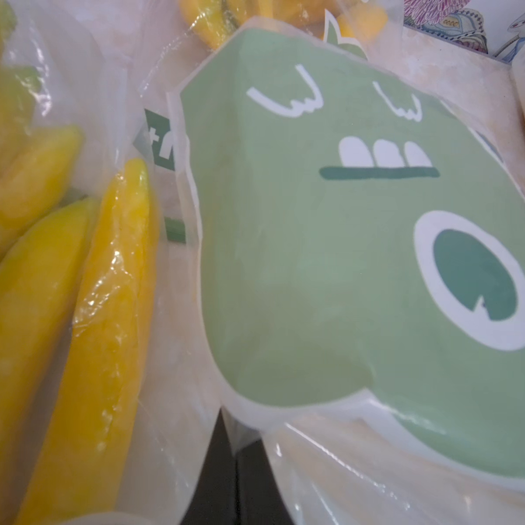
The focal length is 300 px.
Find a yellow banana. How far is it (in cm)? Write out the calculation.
Position in the image: (78, 469)
Edge pixels: (71, 340), (144, 360)
Apparent span = √((144 − 71)² + (360 − 340)²) = 76 px
Physical span ≈ 3.1 cm
Distance from the camera = focal length × physical span / apparent span = 300 × 3.1 / 76 = 12.2 cm
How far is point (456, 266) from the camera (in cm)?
9.9
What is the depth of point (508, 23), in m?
0.381
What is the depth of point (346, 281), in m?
0.087
